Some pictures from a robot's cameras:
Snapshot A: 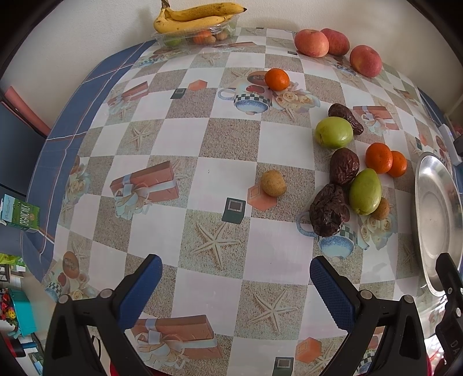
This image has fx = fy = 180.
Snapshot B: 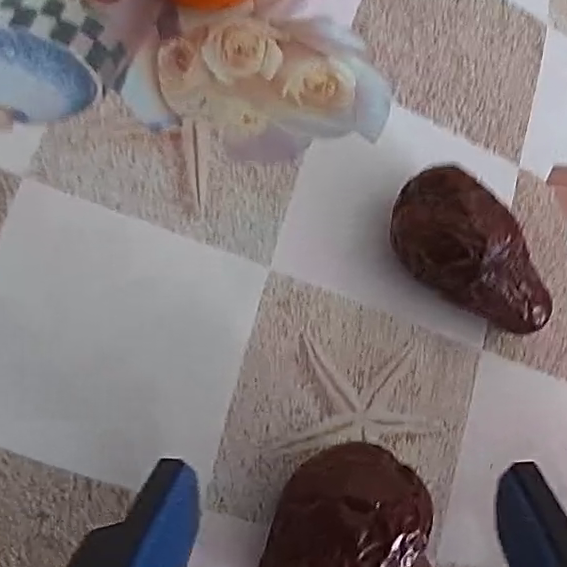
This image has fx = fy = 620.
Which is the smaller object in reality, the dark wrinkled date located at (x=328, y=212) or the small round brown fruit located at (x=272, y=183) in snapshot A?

The small round brown fruit.

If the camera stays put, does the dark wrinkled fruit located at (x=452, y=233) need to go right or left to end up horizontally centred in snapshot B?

Left.

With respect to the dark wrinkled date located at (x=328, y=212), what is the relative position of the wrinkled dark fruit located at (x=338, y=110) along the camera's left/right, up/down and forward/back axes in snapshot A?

4.8cm to the right / 12.5cm up / 3.3cm forward.

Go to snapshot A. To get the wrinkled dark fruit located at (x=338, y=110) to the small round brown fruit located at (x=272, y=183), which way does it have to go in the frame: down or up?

Down.

